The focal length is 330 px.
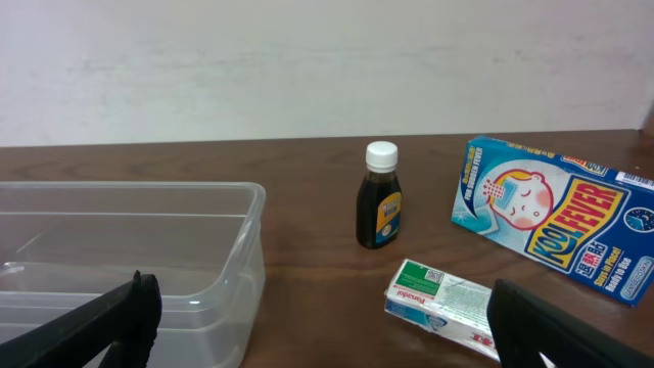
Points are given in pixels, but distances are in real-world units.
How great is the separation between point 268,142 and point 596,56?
56.7cm

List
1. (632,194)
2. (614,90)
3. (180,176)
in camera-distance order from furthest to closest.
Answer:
(614,90) > (180,176) > (632,194)

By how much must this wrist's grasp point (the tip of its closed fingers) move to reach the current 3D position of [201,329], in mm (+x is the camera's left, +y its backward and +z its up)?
(76, -111, -57)

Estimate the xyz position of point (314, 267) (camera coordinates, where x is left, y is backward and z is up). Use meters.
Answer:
(0.010, -0.336, -0.086)

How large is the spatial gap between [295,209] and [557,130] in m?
0.51

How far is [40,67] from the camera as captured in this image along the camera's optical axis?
0.56m

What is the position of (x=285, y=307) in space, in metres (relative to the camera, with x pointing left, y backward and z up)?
(0.034, -0.295, -0.111)

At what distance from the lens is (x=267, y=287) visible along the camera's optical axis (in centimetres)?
31.6

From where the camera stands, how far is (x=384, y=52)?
53.8 cm

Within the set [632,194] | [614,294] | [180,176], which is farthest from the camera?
[180,176]

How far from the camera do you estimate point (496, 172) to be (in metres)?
0.33

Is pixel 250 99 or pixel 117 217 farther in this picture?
pixel 250 99

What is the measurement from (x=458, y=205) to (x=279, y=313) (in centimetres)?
22.5

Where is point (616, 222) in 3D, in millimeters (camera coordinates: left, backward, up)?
(-238, -267, -32)

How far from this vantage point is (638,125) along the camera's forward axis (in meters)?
0.59

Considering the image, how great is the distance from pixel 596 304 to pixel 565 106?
42.3 cm

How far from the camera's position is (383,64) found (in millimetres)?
548

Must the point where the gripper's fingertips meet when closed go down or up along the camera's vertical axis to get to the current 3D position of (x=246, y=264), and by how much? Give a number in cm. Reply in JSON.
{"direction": "down", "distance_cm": 2.6}

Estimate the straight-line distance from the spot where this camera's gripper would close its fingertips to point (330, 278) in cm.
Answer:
23.6

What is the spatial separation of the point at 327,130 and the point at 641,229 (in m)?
0.45

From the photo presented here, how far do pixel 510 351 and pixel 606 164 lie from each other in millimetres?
560

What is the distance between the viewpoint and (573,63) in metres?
0.54

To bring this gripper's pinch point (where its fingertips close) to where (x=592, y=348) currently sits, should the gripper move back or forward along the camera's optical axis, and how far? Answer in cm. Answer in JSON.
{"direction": "back", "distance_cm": 3.6}

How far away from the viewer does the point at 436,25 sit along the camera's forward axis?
0.52m

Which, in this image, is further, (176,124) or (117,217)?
(176,124)

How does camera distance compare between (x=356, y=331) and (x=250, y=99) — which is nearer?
(x=356, y=331)

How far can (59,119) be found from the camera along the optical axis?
1.990 ft
